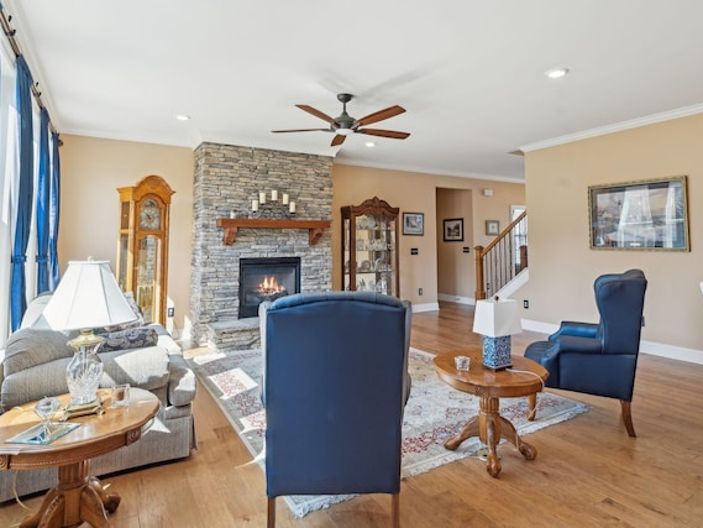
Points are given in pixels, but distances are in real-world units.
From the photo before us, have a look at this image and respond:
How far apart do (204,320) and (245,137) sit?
2.49 m

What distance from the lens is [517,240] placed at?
862 centimetres

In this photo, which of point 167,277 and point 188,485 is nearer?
point 188,485

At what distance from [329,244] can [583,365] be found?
4069 mm

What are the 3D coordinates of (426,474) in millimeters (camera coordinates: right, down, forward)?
(425, 1183, 2232)

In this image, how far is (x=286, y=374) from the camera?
1.58m

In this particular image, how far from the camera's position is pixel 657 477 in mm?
2161

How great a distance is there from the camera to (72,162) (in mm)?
5016

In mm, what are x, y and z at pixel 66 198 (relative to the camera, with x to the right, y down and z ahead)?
(-3539, -812, 4965)

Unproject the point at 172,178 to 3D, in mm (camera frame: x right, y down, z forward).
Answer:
(-2503, -1191, 5579)

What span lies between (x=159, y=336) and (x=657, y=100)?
210 inches

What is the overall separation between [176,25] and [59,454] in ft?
8.74

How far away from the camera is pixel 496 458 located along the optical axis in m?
2.24

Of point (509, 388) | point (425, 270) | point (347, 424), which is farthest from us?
point (425, 270)

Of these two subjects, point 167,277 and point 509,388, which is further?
point 167,277

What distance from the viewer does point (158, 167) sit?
548 centimetres

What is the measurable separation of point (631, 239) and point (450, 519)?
14.6 feet

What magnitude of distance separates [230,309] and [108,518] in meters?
3.63

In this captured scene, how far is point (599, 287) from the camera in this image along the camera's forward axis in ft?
8.79

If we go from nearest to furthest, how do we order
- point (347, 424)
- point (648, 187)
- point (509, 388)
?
point (347, 424), point (509, 388), point (648, 187)

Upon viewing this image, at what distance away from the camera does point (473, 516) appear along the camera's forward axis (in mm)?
1875

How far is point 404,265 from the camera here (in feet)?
25.0

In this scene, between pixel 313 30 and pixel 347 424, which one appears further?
pixel 313 30
